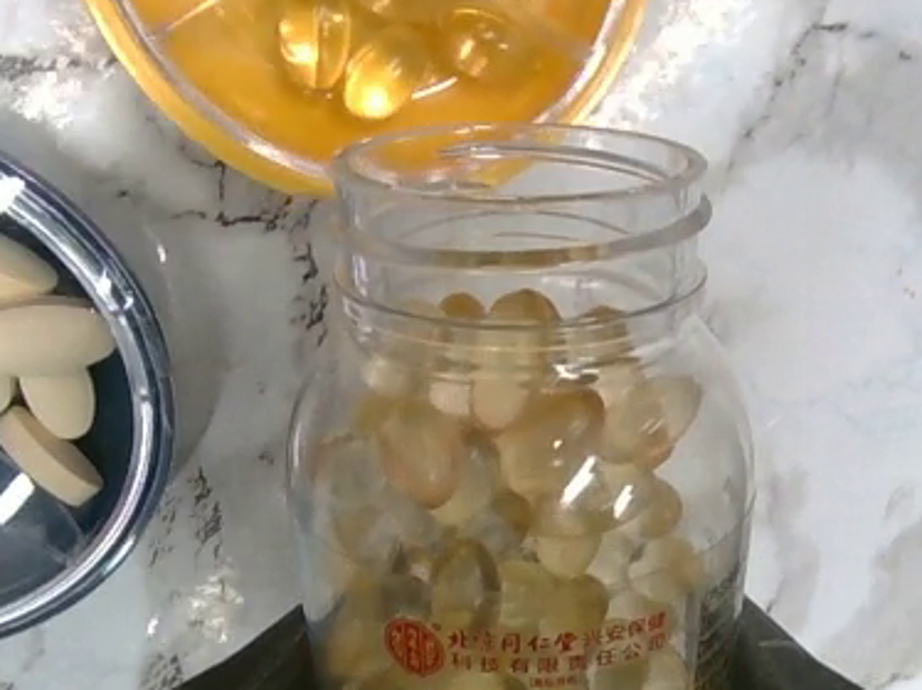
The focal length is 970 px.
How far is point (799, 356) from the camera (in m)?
0.183
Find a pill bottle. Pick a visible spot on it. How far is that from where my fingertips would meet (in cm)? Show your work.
Where the fingertips would meet: pixel (534, 609), depth: about 14.9 cm
Pill bottle: pixel (523, 494), depth: about 8.5 cm
Ahead = object depth - fingertip depth = 8.5 - 14.9 = -6.4 cm
Right of the fingertips: about 0.2 cm
Down from the fingertips: about -1.8 cm
Total distance = sqrt(ahead^2 + right^2 + down^2) = sqrt((-6.4)^2 + 0.2^2 + (-1.8)^2) = 6.7 cm
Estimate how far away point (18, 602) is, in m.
0.138
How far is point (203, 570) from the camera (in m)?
0.165
